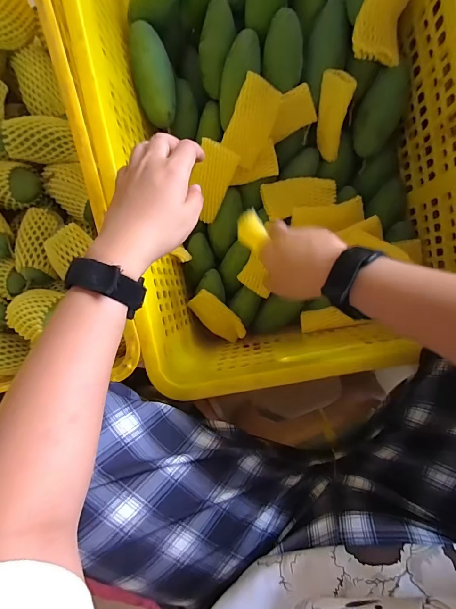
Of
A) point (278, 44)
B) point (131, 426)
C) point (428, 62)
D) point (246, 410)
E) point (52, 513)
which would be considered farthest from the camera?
point (246, 410)

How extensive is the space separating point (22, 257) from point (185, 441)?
361 millimetres

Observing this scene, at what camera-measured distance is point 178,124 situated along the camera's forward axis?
589 millimetres

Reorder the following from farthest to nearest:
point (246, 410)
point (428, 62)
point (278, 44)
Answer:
point (246, 410)
point (278, 44)
point (428, 62)

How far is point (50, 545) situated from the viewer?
199 mm

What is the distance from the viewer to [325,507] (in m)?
0.35

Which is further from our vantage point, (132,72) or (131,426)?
(132,72)

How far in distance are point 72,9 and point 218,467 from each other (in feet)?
1.65

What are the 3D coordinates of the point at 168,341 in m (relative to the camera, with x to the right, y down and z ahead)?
(-0.079, 0.051, 0.455)

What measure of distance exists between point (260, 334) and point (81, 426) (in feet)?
1.45

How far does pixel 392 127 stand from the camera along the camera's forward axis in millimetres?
523

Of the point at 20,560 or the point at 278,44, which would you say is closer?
the point at 20,560

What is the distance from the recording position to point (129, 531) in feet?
0.91

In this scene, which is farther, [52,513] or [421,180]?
[421,180]

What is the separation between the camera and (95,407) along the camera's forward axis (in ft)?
0.81

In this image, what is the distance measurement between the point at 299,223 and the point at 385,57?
0.22 meters

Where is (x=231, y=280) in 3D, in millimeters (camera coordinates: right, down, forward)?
(4, -37, 597)

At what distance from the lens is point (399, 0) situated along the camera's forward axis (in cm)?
43.9

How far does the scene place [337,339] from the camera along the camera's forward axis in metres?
0.50

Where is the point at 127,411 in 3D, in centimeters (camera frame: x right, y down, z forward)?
(-9.4, 10.1, 32.0)

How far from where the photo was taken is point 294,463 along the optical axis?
0.42m

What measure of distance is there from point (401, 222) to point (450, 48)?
0.22m

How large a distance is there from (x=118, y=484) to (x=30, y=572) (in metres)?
0.10
